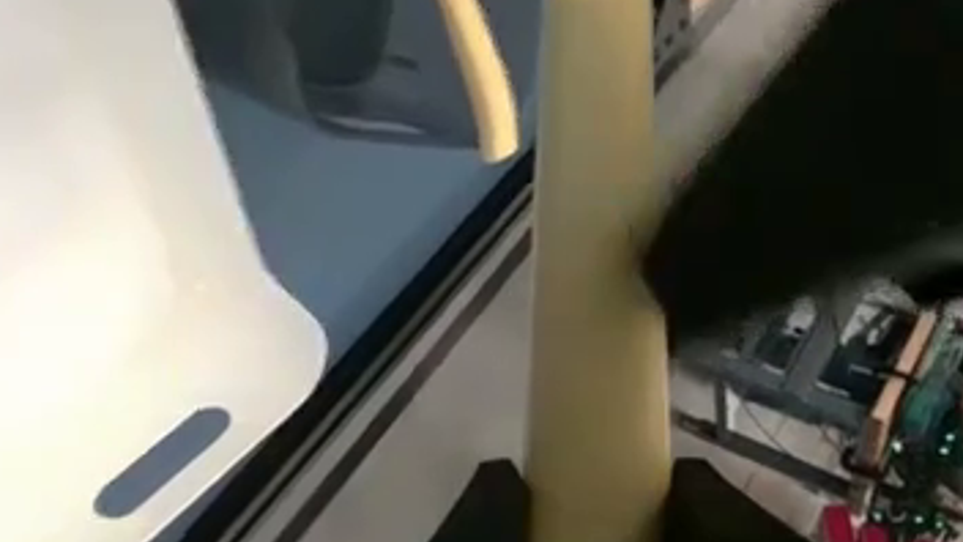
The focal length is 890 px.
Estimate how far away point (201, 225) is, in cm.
34.8
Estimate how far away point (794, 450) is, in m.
3.594
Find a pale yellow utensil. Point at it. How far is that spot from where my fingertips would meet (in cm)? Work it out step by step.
Where the fingertips would meet: at (585, 517), depth ≈ 10.9 cm
Pale yellow utensil: at (600, 288), depth ≈ 9.6 cm
Ahead = object depth − fingertip depth = 9.6 − 10.9 = -1.3 cm
Right of the fingertips ≈ 0.0 cm
Down from the fingertips ≈ -2.7 cm
Total distance = √(ahead² + right² + down²) = √((-1.3)² + 0.0² + (-2.7)²) = 3.0 cm
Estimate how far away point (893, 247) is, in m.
0.081
